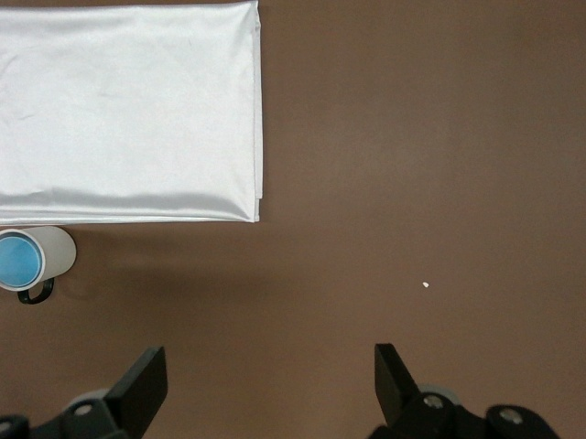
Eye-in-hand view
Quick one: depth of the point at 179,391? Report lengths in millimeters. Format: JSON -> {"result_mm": 632}
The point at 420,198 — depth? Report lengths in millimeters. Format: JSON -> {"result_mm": 586}
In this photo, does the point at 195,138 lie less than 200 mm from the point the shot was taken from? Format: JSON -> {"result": false}
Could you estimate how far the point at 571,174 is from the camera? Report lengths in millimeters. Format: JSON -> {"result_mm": 574}
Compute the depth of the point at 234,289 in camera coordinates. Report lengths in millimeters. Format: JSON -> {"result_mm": 610}
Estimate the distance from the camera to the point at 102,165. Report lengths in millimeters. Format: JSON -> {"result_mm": 591}
